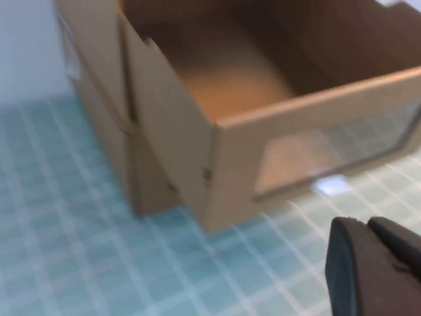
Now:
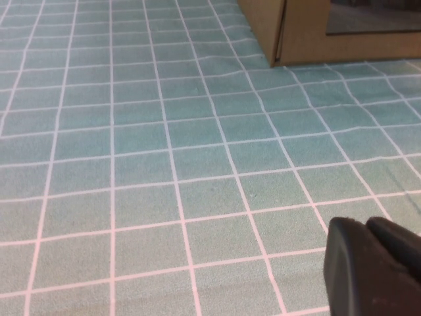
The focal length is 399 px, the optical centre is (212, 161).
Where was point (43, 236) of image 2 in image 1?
out of view
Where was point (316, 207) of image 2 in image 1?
out of view
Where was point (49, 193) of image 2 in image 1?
out of view
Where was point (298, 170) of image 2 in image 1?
out of view
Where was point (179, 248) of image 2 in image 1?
out of view
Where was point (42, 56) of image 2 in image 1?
out of view
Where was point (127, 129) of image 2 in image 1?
out of view
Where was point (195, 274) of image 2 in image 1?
out of view
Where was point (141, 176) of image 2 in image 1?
out of view
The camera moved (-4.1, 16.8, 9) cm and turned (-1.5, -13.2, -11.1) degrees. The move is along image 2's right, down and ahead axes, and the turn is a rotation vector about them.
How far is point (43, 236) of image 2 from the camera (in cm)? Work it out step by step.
Same point in image 1: out of view, so can't triangulate
Depth by eye ≈ 25.2 cm
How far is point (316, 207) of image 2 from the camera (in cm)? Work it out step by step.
Same point in image 1: out of view, so can't triangulate
Depth by eye ≈ 27.3 cm
